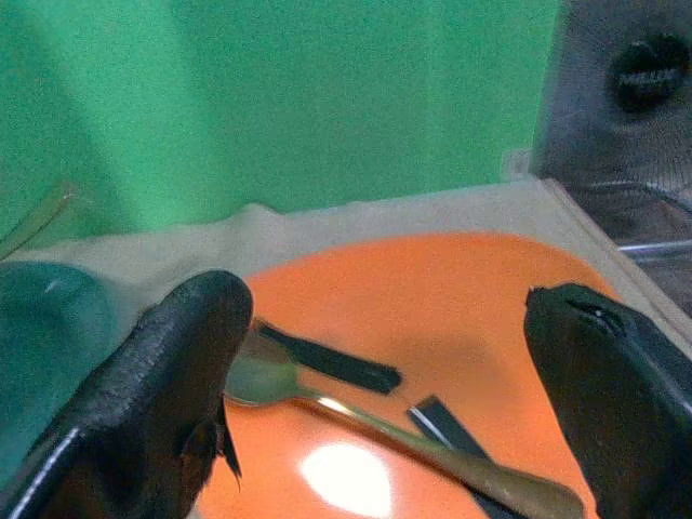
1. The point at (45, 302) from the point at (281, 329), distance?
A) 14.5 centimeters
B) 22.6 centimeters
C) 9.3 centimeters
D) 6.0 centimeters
A)
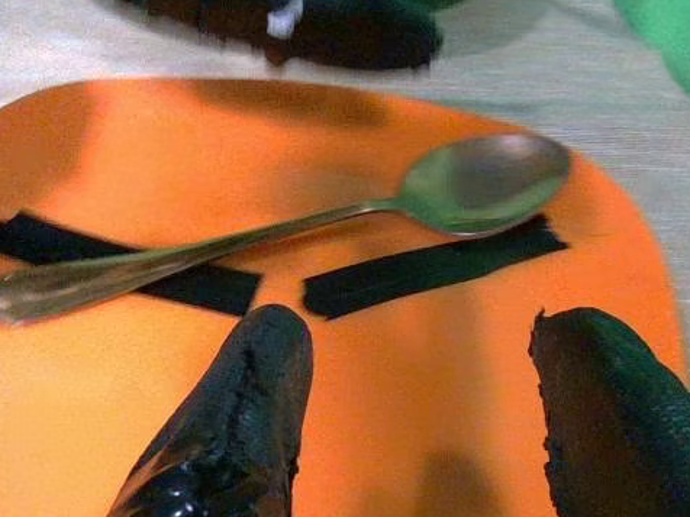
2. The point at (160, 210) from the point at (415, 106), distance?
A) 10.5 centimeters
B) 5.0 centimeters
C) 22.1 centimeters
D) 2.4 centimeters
A)
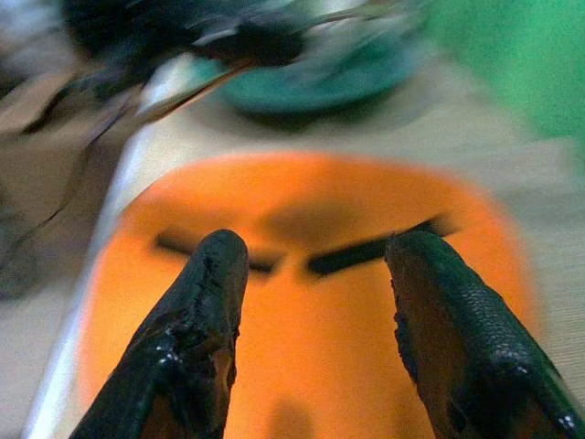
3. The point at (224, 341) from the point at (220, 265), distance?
1.8 centimeters
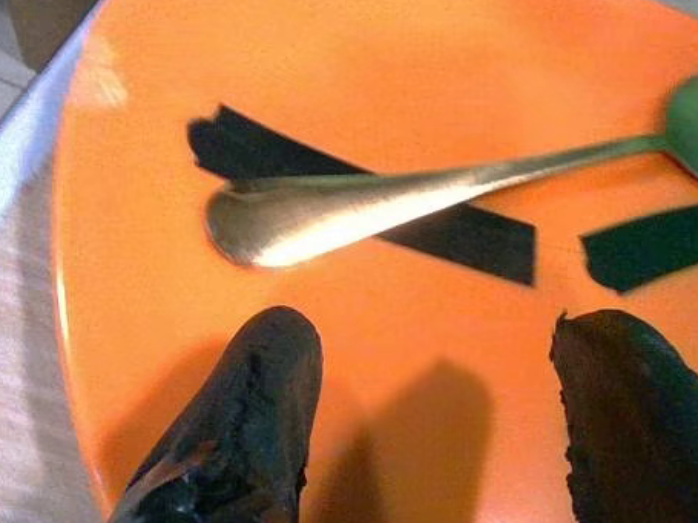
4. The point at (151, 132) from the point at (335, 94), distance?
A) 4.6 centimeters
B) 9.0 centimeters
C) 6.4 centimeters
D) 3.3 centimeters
A)
